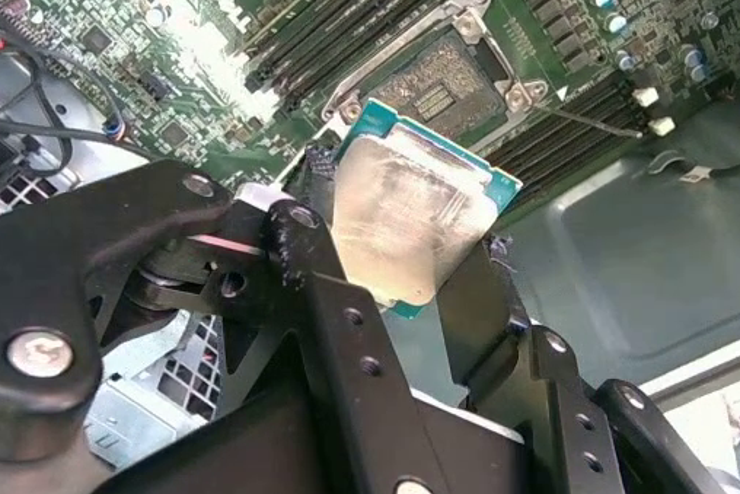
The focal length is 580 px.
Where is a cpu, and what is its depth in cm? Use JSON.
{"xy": [405, 217], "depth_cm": 14.6}
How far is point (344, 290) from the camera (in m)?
0.09
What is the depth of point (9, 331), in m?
0.06
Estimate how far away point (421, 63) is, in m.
0.29
